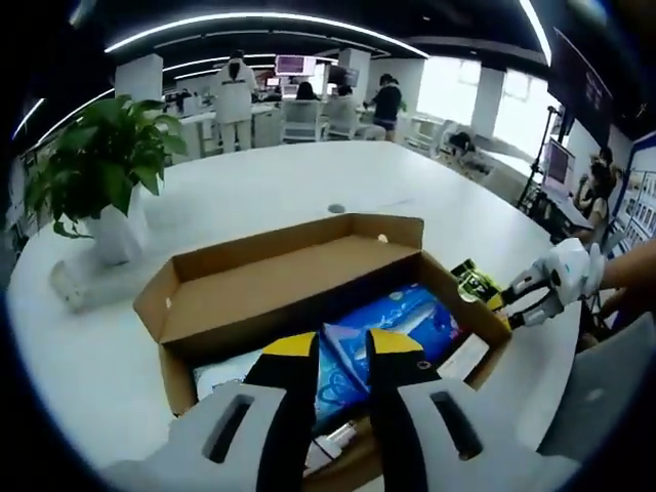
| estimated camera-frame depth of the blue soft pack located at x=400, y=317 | 20.2 centimetres. |
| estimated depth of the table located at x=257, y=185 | 54.0 centimetres. |
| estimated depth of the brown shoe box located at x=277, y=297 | 18.8 centimetres. |
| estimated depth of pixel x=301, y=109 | 228.9 centimetres. |
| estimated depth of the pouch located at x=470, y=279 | 32.4 centimetres. |
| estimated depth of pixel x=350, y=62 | 458.3 centimetres. |
